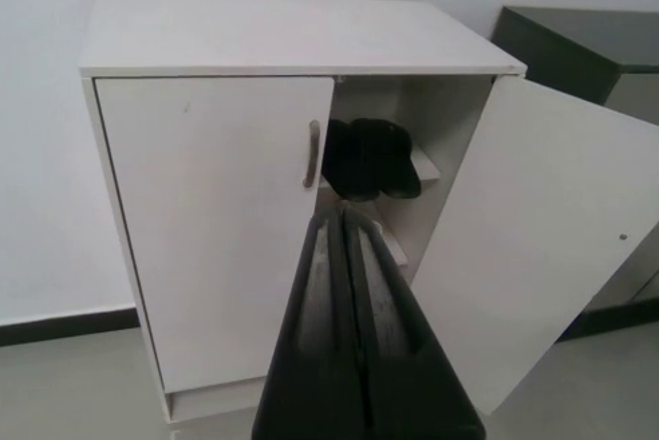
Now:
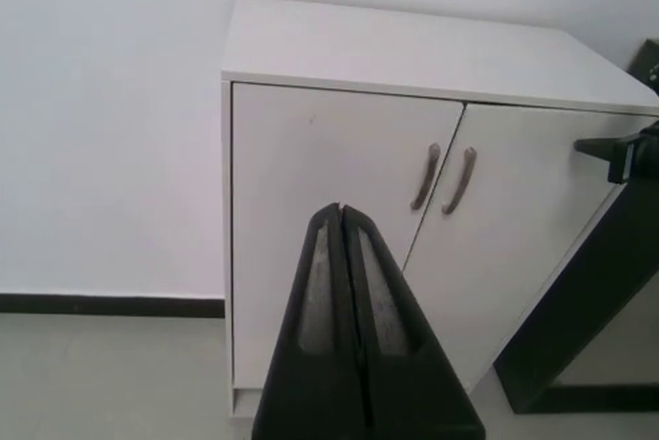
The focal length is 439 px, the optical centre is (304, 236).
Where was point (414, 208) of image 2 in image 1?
[307, 186]
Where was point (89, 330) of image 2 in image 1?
[2, 363]
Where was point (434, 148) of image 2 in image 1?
[314, 124]
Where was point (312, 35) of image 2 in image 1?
[180, 24]
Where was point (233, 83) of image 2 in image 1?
[95, 79]
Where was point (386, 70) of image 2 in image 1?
[255, 53]
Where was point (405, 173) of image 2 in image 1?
[291, 153]
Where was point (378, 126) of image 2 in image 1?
[255, 109]
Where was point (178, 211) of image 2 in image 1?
[80, 222]
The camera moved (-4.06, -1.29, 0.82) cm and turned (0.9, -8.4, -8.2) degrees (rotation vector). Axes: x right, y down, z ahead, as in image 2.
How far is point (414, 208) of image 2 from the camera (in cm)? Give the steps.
Match in image 1: (307, 186)
Lens distortion: small
With the camera's turn undone = (307, 186) rotated by (-0.9, 8.4, 8.2) degrees = (378, 198)
Parallax in x = 378 − 414 = -36 px
Pixels from centre = 378 − 304 = 74 px
Depth = (focal length × move right − pixels from centre × move ahead) ÷ parallax = (439 × (-4.06) − 74 × 0.82) ÷ (-36) = (-1782.34 − 60.68) ÷ (-36) = -1843.02 ÷ (-36) = 51.2 cm
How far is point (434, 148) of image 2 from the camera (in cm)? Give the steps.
Match in image 1: (314, 124)
Lens distortion: small
With the camera's turn undone = (314, 124) rotated by (-0.9, 8.4, 8.2) degrees = (394, 137)
Parallax in x = 394 − 434 = -40 px
Pixels from centre = 394 − 304 = 90 px
Depth = (focal length × move right − pixels from centre × move ahead) ÷ parallax = (439 × (-4.06) − 90 × 0.82) ÷ (-40) = (-1782.34 − 73.8) ÷ (-40) = -1856.14 ÷ (-40) = 46.4 cm
